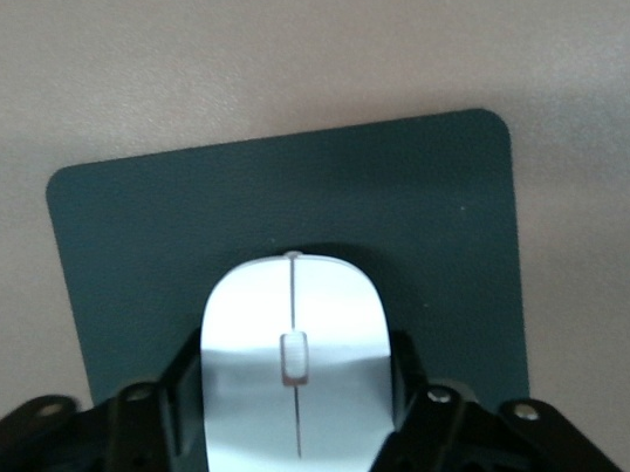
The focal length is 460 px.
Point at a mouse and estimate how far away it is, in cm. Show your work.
Pixel: (298, 390)
Edge pixels: (202, 365), (390, 359)
Size in the image = √((390 - 202)² + (365 - 359)²) = 188 px
Real size ≈ 5.7 cm
Depth = focal length × real size / size in the image = 460 × 5.7 / 188 = 13.9 cm
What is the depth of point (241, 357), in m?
0.135
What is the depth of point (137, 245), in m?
0.161
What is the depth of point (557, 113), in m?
0.151
